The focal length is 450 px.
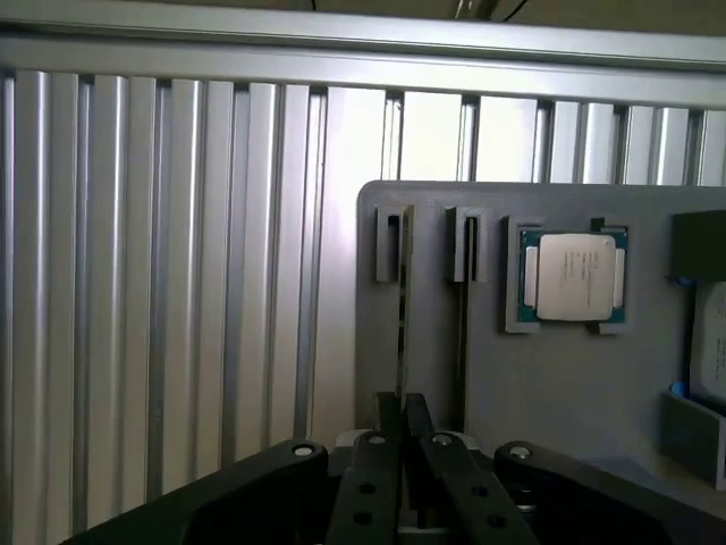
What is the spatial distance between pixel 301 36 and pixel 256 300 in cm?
13.7

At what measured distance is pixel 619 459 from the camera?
0.758 feet

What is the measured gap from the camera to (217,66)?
0.228m

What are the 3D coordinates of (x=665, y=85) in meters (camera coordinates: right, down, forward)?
(0.159, -0.101, 0.232)

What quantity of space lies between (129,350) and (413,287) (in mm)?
152

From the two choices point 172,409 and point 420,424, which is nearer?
point 420,424

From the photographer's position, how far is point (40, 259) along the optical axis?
232mm

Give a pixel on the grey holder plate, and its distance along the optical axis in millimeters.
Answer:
(545, 387), 228 millimeters

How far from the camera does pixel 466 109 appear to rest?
9.18 inches

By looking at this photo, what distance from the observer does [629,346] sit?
228mm

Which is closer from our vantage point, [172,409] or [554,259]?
[554,259]

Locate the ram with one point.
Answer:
(399, 329)

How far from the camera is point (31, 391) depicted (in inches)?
9.21

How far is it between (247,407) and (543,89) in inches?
8.96

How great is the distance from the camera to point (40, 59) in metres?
0.226

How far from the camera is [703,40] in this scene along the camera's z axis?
230mm

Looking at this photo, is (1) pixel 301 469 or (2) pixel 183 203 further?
(2) pixel 183 203

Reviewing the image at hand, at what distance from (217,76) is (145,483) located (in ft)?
0.712

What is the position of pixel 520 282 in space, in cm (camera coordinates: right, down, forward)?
(7.6, 0.2, 21.5)

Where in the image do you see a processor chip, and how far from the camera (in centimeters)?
[570,276], 21.3 centimeters
